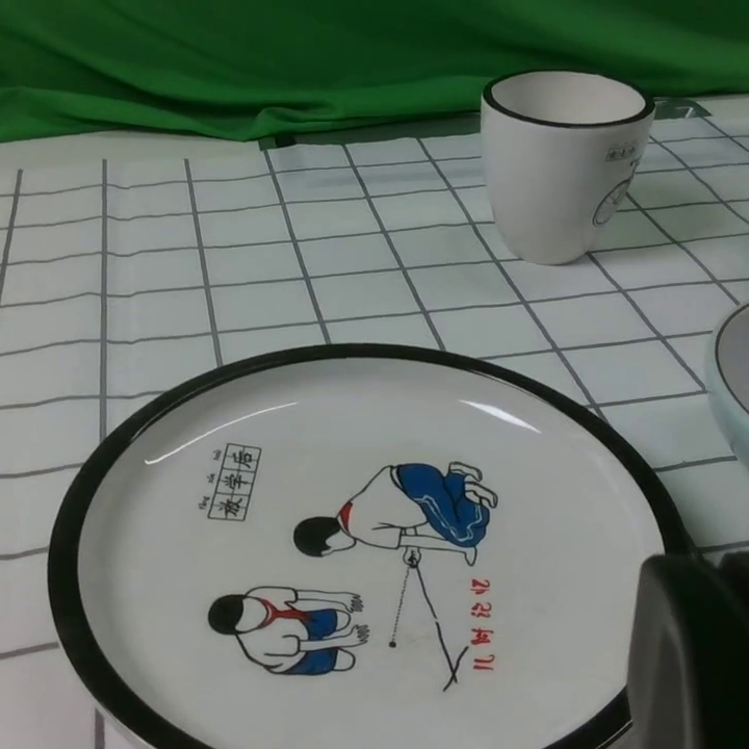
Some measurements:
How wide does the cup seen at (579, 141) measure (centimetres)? about 6.9 cm
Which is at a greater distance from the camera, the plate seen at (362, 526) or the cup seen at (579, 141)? the cup
